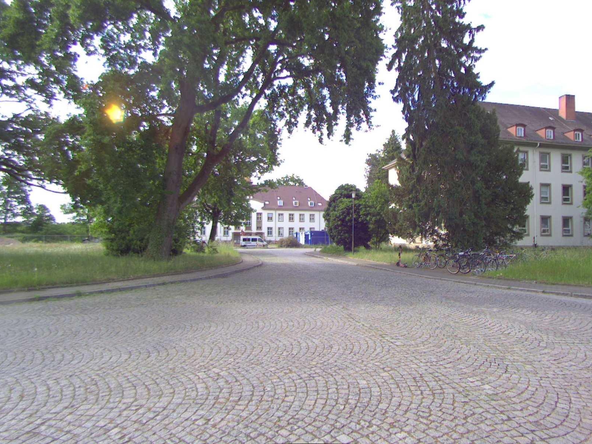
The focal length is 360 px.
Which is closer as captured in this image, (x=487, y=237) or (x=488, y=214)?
(x=487, y=237)

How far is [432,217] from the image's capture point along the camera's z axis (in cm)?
2500

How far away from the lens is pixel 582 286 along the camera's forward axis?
11.1 m

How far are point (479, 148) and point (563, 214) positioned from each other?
22.6 metres

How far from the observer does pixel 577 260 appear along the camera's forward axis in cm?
1313

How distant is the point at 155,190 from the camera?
61.2 ft

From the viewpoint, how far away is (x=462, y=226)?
24033mm

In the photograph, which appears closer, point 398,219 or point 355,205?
point 398,219

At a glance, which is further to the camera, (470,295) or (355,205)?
(355,205)

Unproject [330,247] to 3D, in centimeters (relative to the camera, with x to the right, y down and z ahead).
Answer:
(381, 262, 3900)

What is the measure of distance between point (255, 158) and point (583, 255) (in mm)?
34361

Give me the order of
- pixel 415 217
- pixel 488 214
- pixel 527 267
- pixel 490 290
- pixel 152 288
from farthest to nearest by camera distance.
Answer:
1. pixel 488 214
2. pixel 415 217
3. pixel 527 267
4. pixel 152 288
5. pixel 490 290

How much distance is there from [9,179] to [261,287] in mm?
26513

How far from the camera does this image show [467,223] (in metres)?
23.7

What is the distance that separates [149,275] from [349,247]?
2463 cm

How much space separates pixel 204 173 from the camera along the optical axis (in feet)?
70.7

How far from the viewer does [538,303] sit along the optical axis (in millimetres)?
7741

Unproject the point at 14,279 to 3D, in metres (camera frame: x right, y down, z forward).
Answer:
(-8.46, 1.66, 11.44)

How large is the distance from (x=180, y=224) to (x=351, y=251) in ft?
48.1

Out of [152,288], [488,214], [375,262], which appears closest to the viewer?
[152,288]

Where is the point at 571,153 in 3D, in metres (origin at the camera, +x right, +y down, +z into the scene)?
(31.91, -7.61, 40.54)

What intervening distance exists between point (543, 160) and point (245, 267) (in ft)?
124

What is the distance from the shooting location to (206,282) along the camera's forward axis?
511 inches
